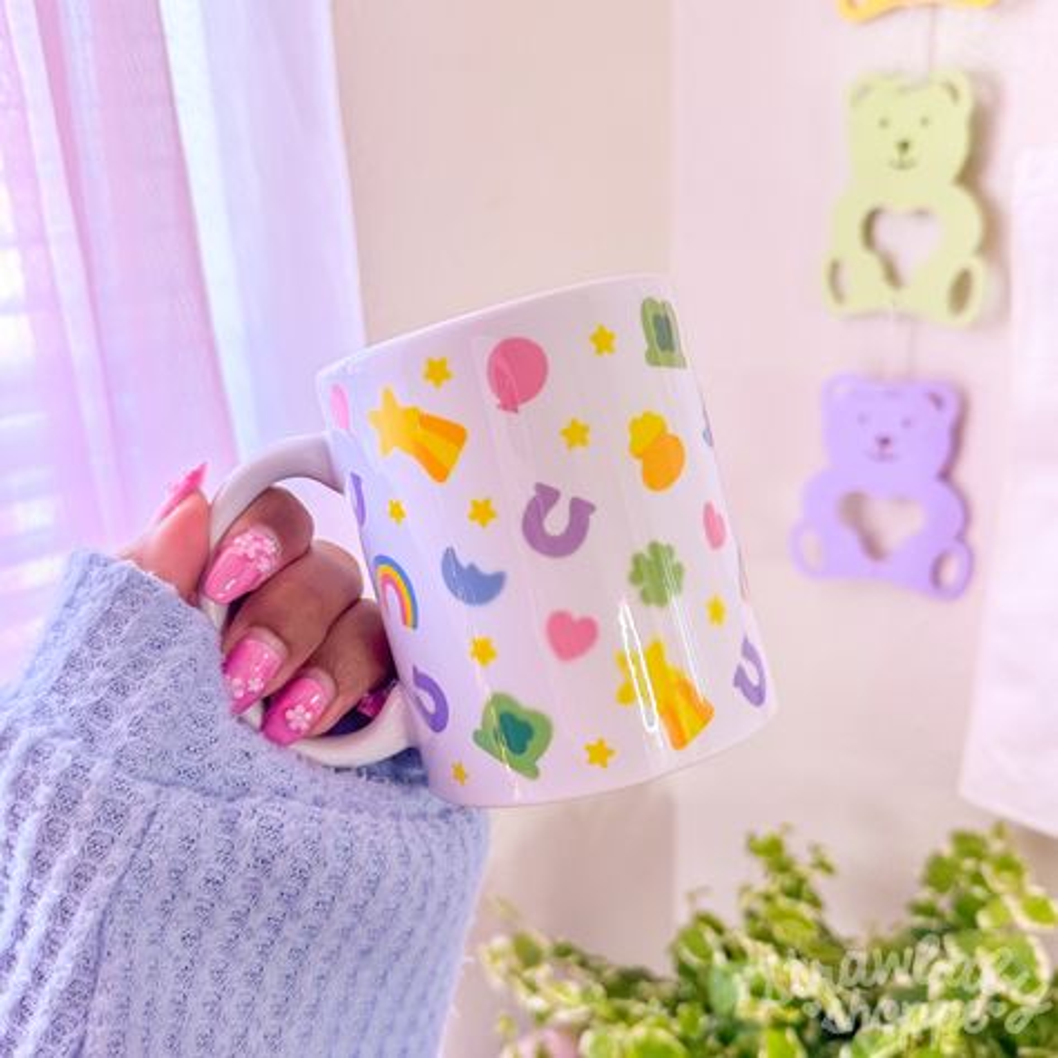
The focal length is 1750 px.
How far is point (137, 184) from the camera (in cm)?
41.8
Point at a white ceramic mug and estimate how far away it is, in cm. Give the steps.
Pixel: (539, 545)
Edges: (467, 318), (614, 786)
Span in pixels = √((614 - 467)² + (786 - 318)²) = 491 px
Physical span ≈ 9.7 cm
Distance from the camera = focal length · physical span / span in pixels = 1750 · 9.7 / 491 = 34.6 cm
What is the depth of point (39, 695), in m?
0.356
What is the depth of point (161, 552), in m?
0.366
